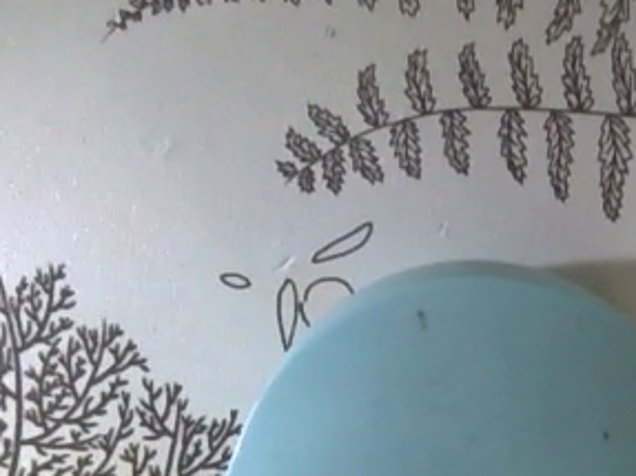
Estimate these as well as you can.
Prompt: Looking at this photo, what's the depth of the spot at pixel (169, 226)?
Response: approximately 9.3 cm

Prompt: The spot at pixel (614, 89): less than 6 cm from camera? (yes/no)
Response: no

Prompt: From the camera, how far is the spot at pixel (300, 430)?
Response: approximately 7.2 cm

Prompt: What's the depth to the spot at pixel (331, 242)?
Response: approximately 9.1 cm

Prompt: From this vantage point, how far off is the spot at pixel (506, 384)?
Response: approximately 6.9 cm

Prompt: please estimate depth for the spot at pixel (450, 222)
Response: approximately 8.9 cm

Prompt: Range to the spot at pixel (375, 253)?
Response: approximately 9.0 cm

